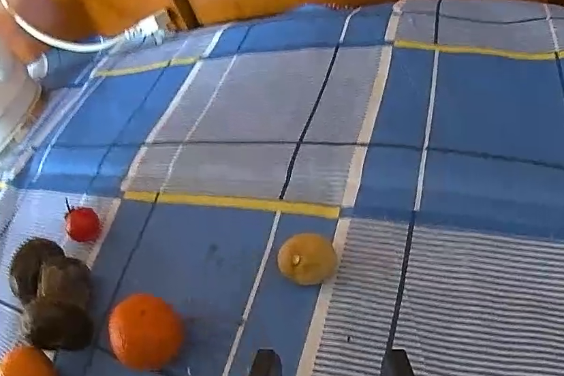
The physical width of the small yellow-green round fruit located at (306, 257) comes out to 0.03 m.
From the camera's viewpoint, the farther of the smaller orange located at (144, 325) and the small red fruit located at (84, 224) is the small red fruit.
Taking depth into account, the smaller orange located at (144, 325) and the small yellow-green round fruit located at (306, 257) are 0.09 m apart.
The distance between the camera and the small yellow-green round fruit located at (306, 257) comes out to 0.20 m.
